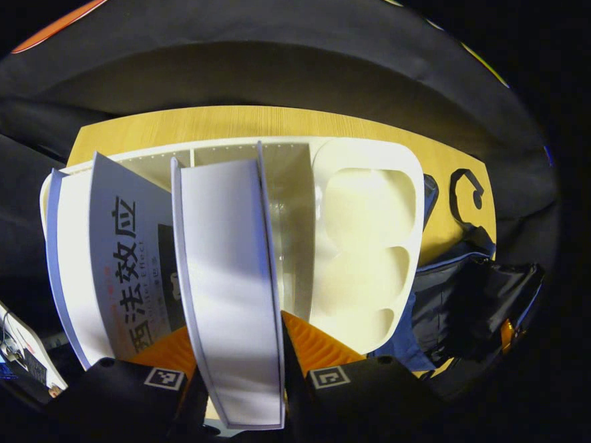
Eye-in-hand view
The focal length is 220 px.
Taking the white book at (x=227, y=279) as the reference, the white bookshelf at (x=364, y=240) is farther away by 6.7 cm.
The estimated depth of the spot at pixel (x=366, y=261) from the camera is 15.6 cm.
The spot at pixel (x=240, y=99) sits 29.6 cm from the camera.
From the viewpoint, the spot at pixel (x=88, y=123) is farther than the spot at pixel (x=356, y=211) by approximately 10.3 cm.
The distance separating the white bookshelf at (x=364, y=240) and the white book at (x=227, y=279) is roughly 10.5 cm.
